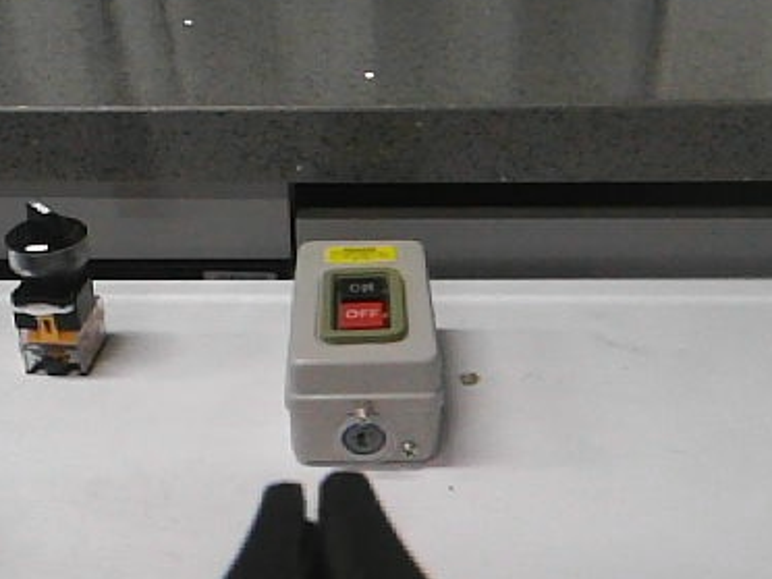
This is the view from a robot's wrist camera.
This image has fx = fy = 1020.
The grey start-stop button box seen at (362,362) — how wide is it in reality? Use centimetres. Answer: 5.5 cm
